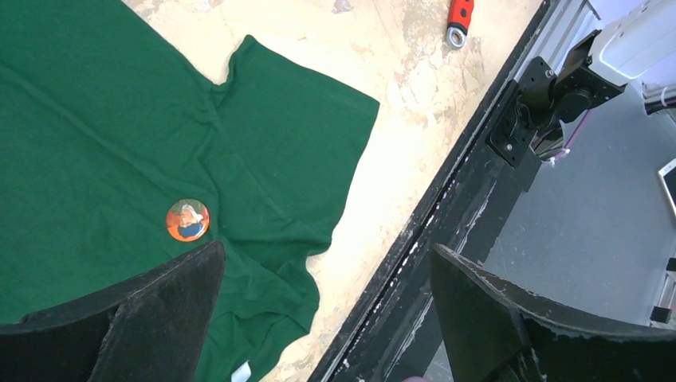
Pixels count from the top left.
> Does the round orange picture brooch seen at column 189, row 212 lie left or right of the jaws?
From what I can see, left.
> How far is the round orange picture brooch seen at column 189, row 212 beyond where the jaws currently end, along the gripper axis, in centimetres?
13.7 cm.
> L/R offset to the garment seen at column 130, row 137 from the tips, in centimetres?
20.6 cm left.
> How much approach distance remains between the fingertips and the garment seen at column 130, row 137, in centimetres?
About 18.9 cm, forward only.
